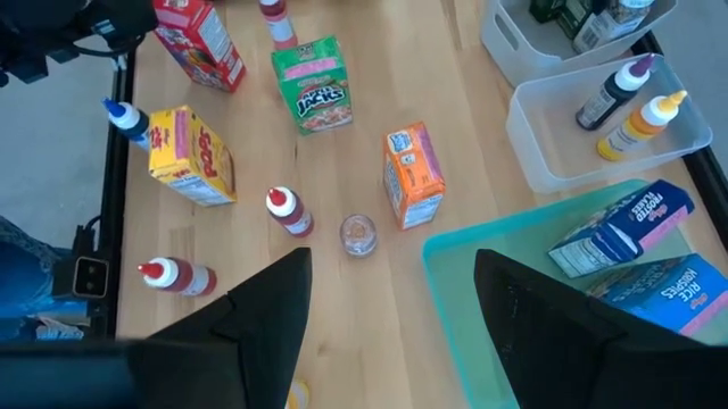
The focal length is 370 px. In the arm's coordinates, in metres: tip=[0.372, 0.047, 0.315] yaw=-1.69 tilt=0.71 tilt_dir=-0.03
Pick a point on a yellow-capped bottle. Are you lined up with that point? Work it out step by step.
Yellow-capped bottle: at (648, 119)
Where the gripper would land if lowered straight down: (394, 316)
Error right in the picture ≈ 0.268 m
Error up in the picture ≈ 0.190 m
Picture right, in the arm's axes = (cos(yaw), sin(yaw)) = (cos(-1.69), sin(-1.69)) = (-0.119, -0.993)
Picture up, in the arm's axes = (-sin(yaw), cos(yaw)) = (0.993, -0.119)
Move = error right * picture right + error up * picture up = 0.268 * (-0.119, -0.993) + 0.190 * (0.993, -0.119) = (0.157, -0.289) m
Goal = tip + move = (0.372, 0.047) + (0.157, -0.289) = (0.529, -0.242) m
Distance to move = sqrt(0.157^2 + (-0.289)^2) = 0.329 m
Lined up (within 0.02 m)? 0.329 >= 0.02, so no
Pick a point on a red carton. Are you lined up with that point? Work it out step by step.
Red carton: at (190, 32)
Where the gripper would land if lowered straight down: (394, 316)
Error right in the picture ≈ -0.224 m
Error up in the picture ≈ 0.305 m
Picture right, in the arm's axes = (cos(yaw), sin(yaw)) = (cos(-1.69), sin(-1.69)) = (-0.119, -0.993)
Picture up, in the arm's axes = (-sin(yaw), cos(yaw)) = (0.993, -0.119)
Move = error right * picture right + error up * picture up = -0.224 * (-0.119, -0.993) + 0.305 * (0.993, -0.119) = (0.330, 0.186) m
Goal = tip + move = (0.372, 0.047) + (0.330, 0.186) = (0.702, 0.233) m
Distance to move = sqrt(0.330^2 + 0.186^2) = 0.379 m
Lined up (within 0.02 m)? 0.379 >= 0.02, so no
